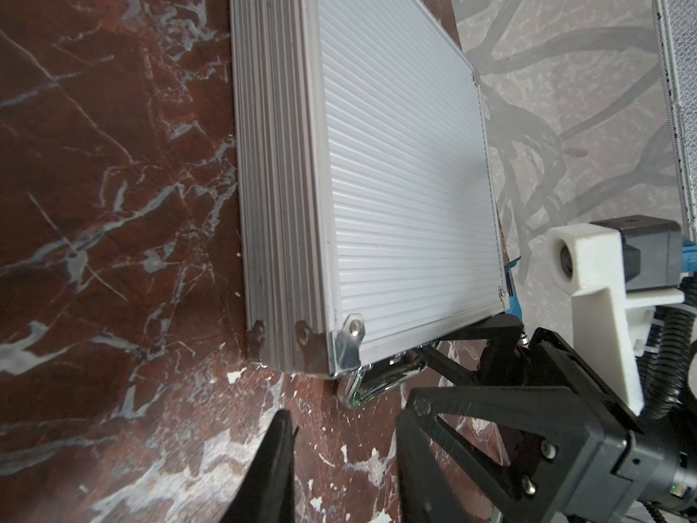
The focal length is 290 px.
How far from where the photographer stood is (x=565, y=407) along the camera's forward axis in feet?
0.42

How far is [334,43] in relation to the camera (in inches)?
5.14

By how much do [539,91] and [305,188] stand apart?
0.49 metres

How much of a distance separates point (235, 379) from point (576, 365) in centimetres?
18.5

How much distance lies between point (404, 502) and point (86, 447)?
0.359 ft

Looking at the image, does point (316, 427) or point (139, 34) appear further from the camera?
point (316, 427)

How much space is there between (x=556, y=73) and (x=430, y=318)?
458 mm

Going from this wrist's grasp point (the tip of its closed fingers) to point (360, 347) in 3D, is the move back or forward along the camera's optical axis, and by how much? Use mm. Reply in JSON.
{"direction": "forward", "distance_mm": 21}

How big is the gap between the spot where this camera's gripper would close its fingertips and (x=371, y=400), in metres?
0.12

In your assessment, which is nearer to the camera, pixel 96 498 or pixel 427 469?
pixel 427 469

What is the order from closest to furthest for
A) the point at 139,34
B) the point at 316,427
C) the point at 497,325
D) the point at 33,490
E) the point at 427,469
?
the point at 427,469 → the point at 33,490 → the point at 139,34 → the point at 316,427 → the point at 497,325

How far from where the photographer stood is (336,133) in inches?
4.90

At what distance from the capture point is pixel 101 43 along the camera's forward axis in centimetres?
12.2

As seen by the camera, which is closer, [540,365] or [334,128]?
[334,128]

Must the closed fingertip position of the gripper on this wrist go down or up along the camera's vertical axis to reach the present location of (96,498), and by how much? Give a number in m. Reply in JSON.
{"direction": "down", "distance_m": 0.027}

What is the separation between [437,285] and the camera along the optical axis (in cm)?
16.7

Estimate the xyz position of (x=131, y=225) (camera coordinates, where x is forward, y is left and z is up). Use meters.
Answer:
(0.122, 0.087, 0.013)

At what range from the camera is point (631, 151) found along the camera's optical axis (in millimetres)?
382

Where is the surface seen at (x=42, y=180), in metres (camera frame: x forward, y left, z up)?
(0.106, 0.105, 0.026)

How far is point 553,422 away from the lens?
12.5 centimetres

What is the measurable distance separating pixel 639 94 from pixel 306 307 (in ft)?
1.69

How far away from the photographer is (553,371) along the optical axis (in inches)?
6.26

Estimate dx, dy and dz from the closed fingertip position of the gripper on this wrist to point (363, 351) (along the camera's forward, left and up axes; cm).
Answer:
(2.2, -0.2, 1.6)

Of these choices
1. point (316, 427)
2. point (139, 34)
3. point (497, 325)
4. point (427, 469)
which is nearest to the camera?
point (427, 469)

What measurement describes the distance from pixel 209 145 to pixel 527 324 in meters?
0.58

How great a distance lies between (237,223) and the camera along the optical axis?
6.00 inches

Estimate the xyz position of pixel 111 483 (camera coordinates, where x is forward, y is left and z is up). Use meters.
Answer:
(0.109, 0.084, -0.074)
